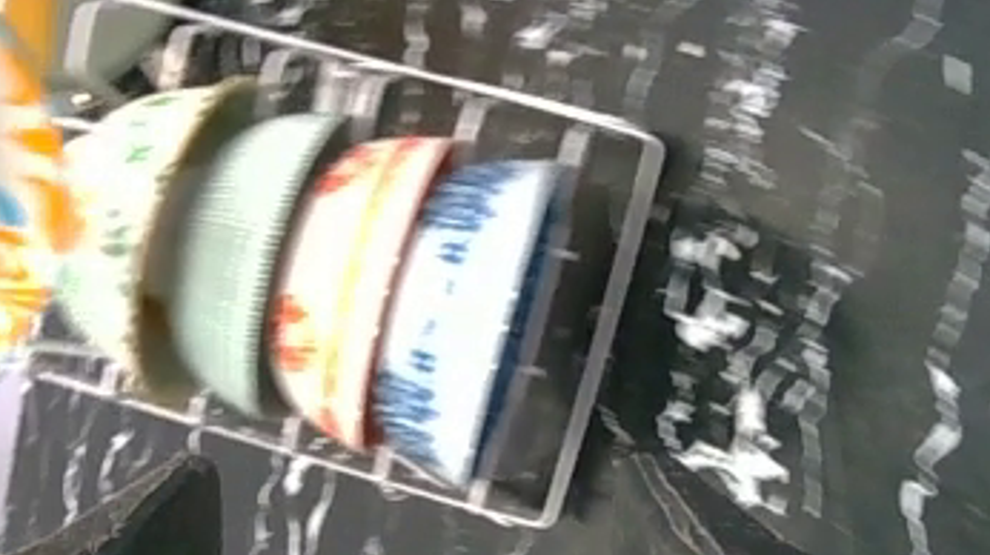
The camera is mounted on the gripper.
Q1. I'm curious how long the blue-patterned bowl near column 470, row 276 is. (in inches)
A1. 3.9 in.

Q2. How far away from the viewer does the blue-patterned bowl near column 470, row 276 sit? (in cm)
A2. 33.5 cm.

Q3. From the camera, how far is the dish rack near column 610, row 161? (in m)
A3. 0.434 m.

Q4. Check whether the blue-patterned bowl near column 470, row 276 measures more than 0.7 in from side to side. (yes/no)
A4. Yes.

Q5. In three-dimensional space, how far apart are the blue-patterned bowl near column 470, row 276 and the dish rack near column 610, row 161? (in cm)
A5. 12.3 cm.

